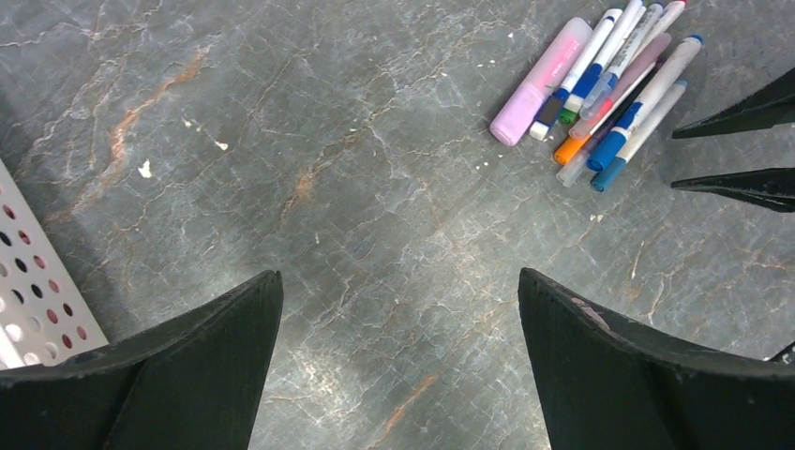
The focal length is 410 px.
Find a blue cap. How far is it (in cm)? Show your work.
Position in the image: (606, 177)
Edge pixels: (594, 189), (624, 159)
Size in the image = sqrt((624 - 594)^2 + (189 - 159)^2) = 42 px
Physical size: about 3.3 cm
Distance = focal length * physical size / size in the image = 410 * 3.3 / 42 = 32.2 cm
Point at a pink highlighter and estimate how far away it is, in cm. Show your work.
Position in the image: (512, 122)
Edge pixels: (529, 71), (553, 89)
Size in the image = sqrt((553 - 529)^2 + (89 - 71)^2) = 30 px
Physical size: about 2.2 cm
Distance = focal length * physical size / size in the image = 410 * 2.2 / 30 = 30.1 cm
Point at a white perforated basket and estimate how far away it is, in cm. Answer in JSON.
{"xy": [51, 330], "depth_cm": 19.9}
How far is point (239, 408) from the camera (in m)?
0.109
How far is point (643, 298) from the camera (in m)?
0.347
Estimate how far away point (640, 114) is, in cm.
31.1
